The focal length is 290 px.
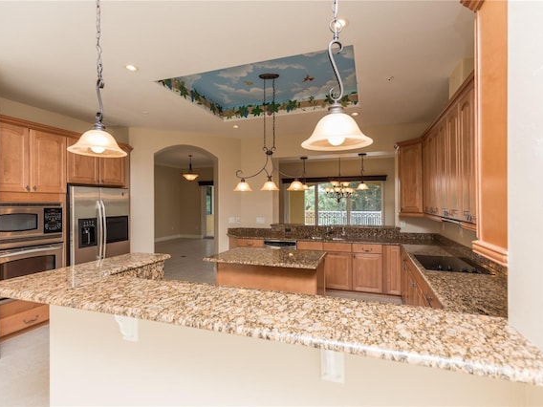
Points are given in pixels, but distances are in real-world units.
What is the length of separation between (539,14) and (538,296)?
67cm

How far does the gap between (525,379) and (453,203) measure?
2155mm

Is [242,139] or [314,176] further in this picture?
[314,176]

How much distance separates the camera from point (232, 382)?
1.18 metres

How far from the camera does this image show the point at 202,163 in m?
10.4

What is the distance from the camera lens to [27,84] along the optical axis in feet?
10.0

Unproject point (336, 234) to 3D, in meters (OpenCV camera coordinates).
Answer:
(1.13, 0.54, 5.02)

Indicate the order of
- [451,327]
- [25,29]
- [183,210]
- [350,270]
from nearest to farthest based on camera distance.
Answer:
[451,327], [25,29], [350,270], [183,210]

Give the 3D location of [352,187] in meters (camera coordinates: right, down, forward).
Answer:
(2.50, -0.49, 8.85)

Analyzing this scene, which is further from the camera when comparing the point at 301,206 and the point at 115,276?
the point at 301,206

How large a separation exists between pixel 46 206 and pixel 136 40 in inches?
93.5

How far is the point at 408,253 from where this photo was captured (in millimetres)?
3289

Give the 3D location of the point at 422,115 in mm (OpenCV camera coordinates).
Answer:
(2154, -1264, 4093)

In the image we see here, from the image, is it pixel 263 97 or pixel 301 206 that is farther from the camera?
pixel 301 206

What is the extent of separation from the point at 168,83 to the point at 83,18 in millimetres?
1335

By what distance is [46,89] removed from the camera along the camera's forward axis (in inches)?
126

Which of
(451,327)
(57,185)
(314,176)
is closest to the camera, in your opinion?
(451,327)

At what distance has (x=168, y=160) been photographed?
953 centimetres

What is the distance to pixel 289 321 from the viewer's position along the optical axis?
2.94ft

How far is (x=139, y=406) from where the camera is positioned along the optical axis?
135 cm

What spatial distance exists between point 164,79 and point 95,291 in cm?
247

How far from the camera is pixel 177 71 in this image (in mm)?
2748

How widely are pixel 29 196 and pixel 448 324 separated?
4.09 m
